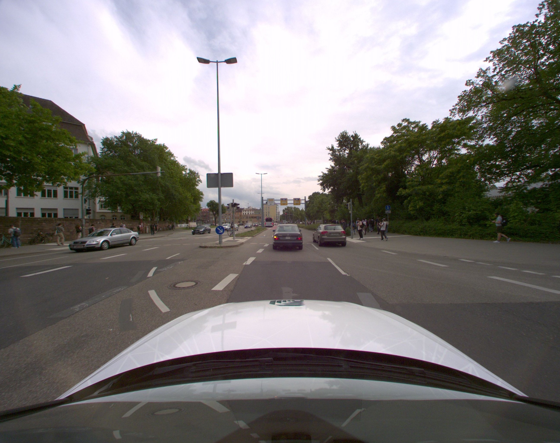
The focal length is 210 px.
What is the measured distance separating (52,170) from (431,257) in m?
22.7

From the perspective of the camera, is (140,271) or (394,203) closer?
(140,271)

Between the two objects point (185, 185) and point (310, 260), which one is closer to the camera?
point (310, 260)

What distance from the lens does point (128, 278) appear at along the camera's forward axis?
571 cm

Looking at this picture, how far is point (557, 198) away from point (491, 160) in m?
6.64

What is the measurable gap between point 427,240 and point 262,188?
3669 centimetres

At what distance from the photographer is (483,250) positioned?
33.7 feet

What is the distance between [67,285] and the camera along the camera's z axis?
17.0 ft

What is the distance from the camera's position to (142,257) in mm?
9501

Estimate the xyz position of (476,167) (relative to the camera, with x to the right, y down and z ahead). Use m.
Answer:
(18.47, -4.99, 20.13)

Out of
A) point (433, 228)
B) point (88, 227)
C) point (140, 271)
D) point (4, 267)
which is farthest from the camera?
point (88, 227)

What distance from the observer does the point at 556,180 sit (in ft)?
50.9

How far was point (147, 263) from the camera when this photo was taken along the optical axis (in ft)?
25.9

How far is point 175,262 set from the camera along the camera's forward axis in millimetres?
7543

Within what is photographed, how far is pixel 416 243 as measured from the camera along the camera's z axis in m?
13.6

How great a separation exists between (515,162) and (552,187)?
319 centimetres

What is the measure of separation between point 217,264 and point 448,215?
19823 mm

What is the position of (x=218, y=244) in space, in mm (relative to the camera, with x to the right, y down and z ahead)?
(-4078, 1515, 13104)

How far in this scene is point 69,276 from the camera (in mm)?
6159

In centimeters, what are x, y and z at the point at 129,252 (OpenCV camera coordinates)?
(-834, 170, 1129)

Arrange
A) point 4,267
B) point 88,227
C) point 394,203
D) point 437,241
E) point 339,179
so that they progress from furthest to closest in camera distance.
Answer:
point 339,179 → point 394,203 → point 88,227 → point 437,241 → point 4,267

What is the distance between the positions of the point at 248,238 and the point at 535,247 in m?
17.7

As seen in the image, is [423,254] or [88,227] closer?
[423,254]
